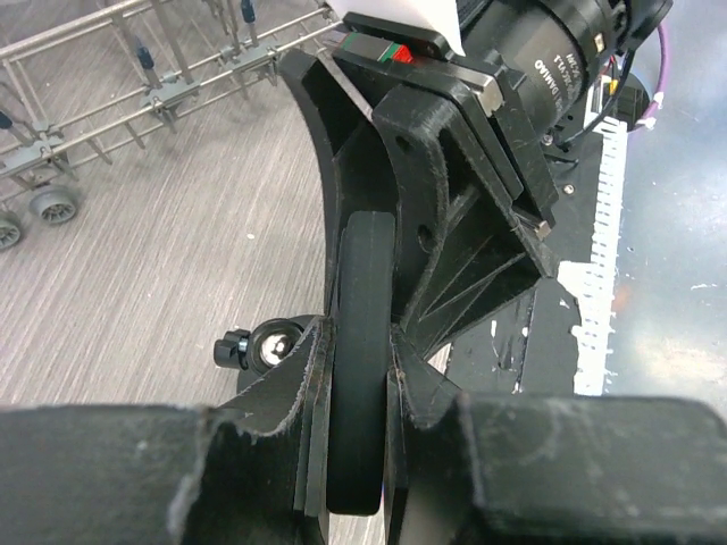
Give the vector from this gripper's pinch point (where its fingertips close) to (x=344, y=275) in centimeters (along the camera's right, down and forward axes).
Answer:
(-0.1, -1.8, -4.4)

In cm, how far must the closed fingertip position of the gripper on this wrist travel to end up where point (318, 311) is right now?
22.4

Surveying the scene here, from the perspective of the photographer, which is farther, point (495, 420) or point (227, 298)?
point (227, 298)

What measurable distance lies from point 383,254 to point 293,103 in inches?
14.82

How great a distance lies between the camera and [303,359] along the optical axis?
0.340 ft

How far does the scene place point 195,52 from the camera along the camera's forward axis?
44.8 centimetres

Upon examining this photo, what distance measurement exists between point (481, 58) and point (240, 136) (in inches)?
12.82

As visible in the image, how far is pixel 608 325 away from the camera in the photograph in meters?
0.38

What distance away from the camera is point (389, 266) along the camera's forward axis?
107mm

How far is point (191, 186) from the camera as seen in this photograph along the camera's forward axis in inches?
15.78

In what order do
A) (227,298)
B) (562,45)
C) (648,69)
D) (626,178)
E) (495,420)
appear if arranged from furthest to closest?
(648,69) > (626,178) > (227,298) > (562,45) > (495,420)

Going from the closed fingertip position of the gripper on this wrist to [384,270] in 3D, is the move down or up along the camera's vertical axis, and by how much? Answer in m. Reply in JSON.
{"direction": "up", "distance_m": 0.019}

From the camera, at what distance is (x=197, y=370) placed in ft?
1.14

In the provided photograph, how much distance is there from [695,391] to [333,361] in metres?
0.39

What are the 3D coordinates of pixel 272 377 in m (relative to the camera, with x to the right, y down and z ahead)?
(-0.019, 0.021, 0.093)

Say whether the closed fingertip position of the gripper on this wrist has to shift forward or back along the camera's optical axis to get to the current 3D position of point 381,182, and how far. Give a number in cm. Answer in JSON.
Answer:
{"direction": "forward", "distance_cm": 4.6}

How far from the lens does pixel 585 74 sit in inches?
5.99

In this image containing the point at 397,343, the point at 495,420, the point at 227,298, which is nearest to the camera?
the point at 495,420

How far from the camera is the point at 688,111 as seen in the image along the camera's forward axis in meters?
0.46

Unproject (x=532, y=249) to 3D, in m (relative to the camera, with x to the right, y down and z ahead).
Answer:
(0.060, -0.009, 0.159)

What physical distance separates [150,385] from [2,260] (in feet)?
0.56

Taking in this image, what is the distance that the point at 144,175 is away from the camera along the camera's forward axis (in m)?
0.40

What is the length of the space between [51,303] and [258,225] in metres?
0.18

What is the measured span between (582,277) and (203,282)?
12.90 inches

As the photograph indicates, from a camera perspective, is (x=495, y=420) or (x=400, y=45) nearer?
(x=495, y=420)

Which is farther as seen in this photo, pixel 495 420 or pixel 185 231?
pixel 185 231

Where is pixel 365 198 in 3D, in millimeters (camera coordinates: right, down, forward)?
(0, -33, 194)
